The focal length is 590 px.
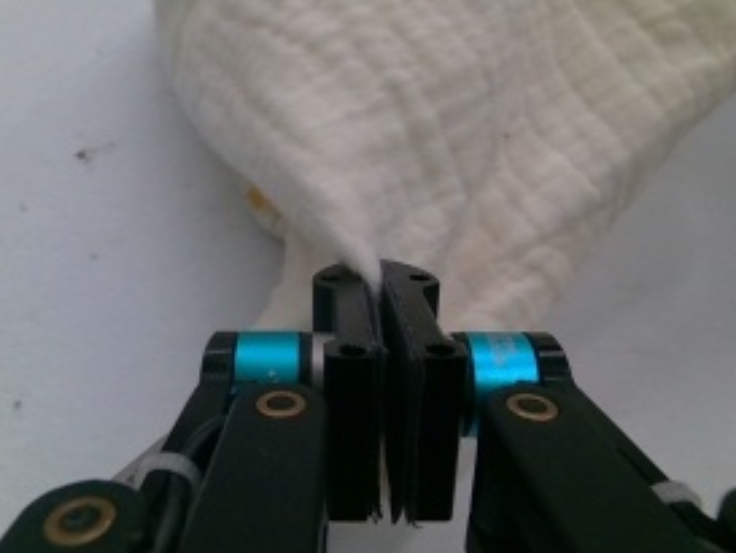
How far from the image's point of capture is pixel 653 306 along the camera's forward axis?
0.578ft

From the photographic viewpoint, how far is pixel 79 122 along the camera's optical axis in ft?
0.645

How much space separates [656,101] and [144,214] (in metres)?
0.155

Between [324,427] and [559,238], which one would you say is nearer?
[324,427]

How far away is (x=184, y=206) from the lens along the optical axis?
0.179 m

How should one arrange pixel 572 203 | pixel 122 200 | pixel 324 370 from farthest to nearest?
1. pixel 122 200
2. pixel 572 203
3. pixel 324 370

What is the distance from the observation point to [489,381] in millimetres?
81

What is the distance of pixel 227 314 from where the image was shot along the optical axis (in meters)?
0.157

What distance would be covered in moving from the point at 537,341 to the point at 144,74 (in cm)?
19.1

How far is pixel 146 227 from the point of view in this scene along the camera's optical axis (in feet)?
0.564

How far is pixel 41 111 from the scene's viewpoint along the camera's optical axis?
0.198 meters

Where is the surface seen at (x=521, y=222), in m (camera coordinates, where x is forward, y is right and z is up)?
(0.149, 0.037, 0.013)

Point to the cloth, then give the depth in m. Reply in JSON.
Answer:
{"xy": [443, 109], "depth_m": 0.143}

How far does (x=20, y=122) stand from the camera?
19.3 centimetres

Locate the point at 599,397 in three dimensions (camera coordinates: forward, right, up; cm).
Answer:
(15.6, 5.9, -3.1)

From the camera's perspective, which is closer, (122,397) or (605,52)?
(122,397)

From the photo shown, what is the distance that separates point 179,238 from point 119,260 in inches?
0.72

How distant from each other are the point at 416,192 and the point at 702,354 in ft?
0.315
